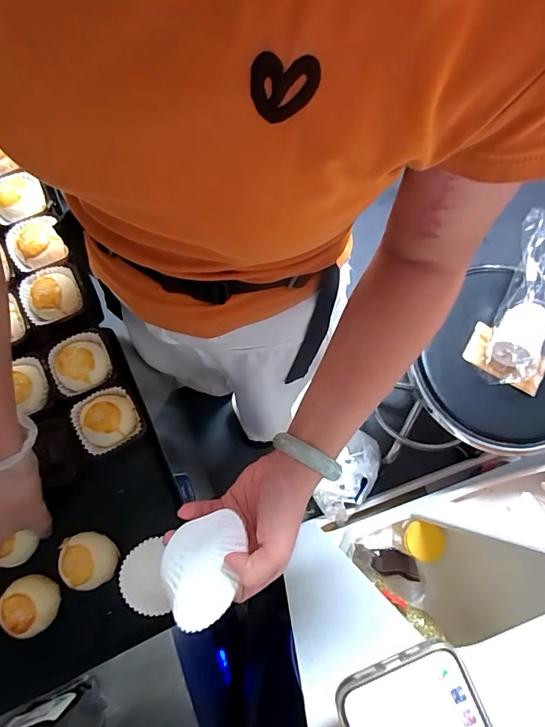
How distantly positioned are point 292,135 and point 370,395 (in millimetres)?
202

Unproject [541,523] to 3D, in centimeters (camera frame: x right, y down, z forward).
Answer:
(47.7, 28.4, 74.9)

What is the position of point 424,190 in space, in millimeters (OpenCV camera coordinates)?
(90, -102, 251)

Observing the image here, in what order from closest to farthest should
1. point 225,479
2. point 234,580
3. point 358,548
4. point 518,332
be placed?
point 234,580
point 518,332
point 358,548
point 225,479

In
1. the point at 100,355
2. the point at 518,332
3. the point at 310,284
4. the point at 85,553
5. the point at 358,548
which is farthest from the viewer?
the point at 358,548

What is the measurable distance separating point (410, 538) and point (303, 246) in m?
0.742

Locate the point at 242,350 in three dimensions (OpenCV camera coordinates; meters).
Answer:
(-0.035, -0.015, 0.485)

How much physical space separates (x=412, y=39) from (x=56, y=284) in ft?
1.559

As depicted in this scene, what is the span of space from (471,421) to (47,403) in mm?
701

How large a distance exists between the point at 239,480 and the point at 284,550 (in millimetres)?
74

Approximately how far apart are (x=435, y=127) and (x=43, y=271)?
491 mm

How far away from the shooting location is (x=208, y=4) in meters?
0.149

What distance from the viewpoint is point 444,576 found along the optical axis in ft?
2.775

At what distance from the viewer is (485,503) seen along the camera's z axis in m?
0.827

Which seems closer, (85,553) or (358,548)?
(85,553)

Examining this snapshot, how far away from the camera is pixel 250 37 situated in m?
0.156

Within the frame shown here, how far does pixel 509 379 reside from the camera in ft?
2.595

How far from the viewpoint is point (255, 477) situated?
344mm

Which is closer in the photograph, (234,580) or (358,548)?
(234,580)

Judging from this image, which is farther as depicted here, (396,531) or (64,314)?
(396,531)

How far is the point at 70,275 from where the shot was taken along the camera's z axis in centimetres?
52.7

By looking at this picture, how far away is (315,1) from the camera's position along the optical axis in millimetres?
144

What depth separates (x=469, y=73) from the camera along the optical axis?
0.155 meters
